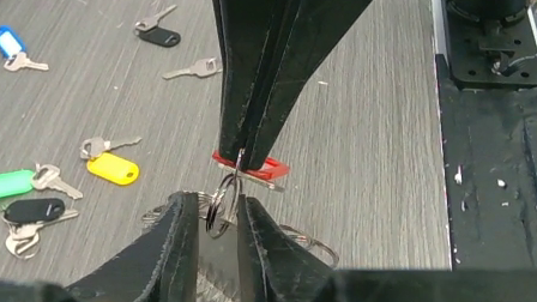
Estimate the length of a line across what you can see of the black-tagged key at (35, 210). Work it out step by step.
Real span ≈ 4.8 cm
Edges: (3, 214), (64, 207)
Span in the image = √((64 − 3)² + (214 − 207)²) = 61 px
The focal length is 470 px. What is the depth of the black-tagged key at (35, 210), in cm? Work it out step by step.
Distance = focal length × real span / span in the image = 470 × 4.8 / 61 = 37.0 cm
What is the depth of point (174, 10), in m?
0.510
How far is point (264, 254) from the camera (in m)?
0.094
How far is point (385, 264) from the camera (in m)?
0.311
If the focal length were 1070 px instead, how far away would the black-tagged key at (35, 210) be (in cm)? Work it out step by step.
Distance = focal length × real span / span in the image = 1070 × 4.8 / 61 = 84.2 cm
